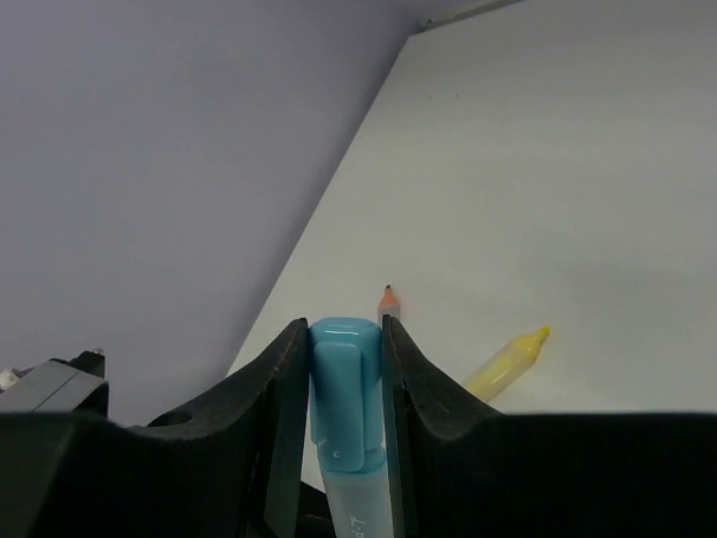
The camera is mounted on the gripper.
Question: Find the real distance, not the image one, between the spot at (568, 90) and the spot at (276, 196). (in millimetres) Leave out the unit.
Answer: 391

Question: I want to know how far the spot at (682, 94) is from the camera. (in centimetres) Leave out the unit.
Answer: 35.8

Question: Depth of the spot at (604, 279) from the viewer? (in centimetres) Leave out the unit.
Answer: 33.5

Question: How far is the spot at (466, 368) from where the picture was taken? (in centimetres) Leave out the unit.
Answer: 38.3

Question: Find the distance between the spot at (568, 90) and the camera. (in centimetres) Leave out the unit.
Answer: 44.3

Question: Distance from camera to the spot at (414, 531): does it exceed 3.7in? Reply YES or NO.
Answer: NO.

